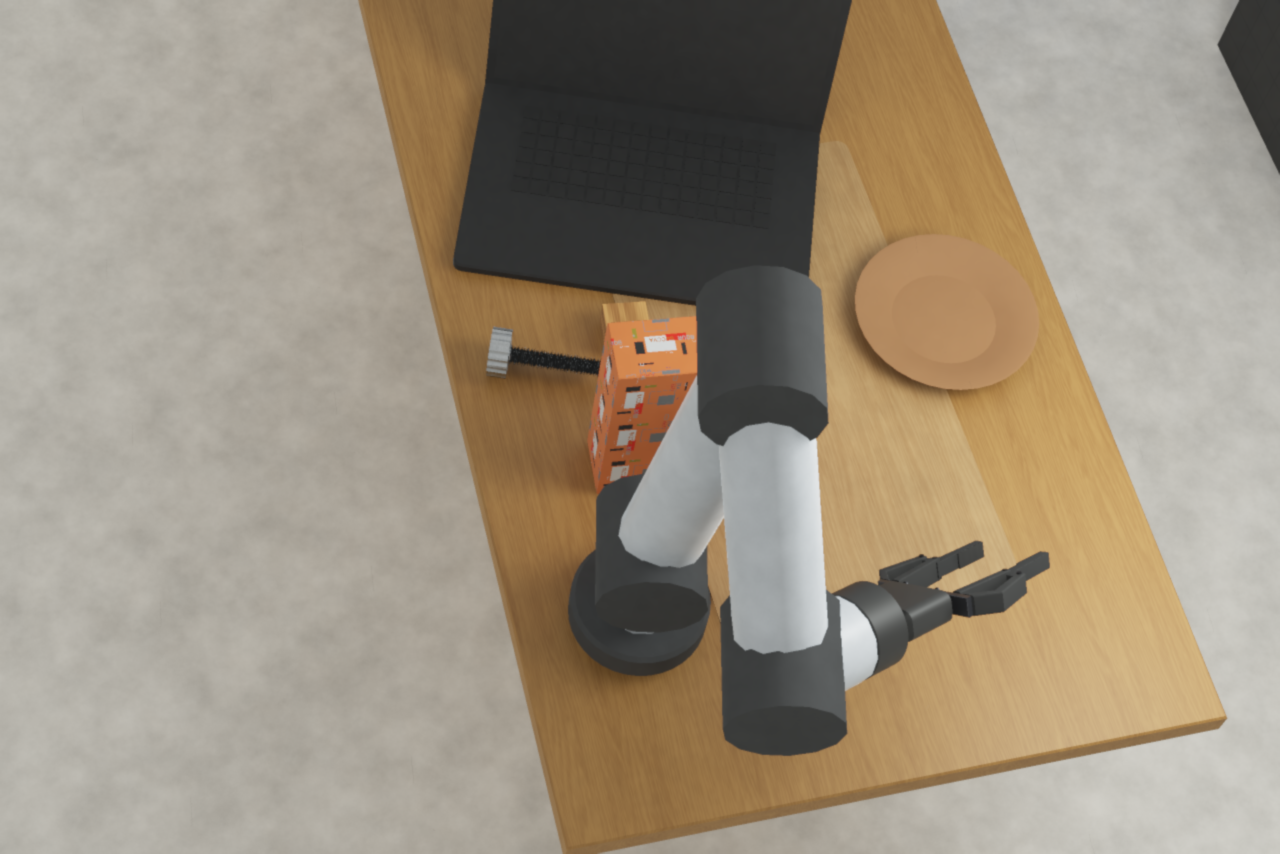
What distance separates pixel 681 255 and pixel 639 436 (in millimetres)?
287

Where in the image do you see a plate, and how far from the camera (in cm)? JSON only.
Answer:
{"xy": [947, 311], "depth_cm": 223.9}

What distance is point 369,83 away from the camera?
10.169 ft

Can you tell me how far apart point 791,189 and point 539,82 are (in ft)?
0.932

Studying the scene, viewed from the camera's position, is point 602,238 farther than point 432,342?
No

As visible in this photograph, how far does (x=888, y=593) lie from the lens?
1.792m

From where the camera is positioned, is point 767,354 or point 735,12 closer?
point 767,354

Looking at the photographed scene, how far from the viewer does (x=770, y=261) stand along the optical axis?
2237mm

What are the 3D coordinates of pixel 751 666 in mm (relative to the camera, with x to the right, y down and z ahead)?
(85, 183, 1704)

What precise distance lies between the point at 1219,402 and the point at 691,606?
1.311m

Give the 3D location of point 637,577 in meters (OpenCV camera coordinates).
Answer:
(-0.002, 0.126, 1.868)

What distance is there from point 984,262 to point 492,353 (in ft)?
1.709

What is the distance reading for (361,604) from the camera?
268.6cm

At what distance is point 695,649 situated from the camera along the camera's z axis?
201.3cm

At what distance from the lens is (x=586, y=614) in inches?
78.24

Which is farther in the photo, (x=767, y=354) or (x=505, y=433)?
(x=505, y=433)

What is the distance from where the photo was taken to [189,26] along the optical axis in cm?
311.7

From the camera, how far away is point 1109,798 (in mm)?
2661
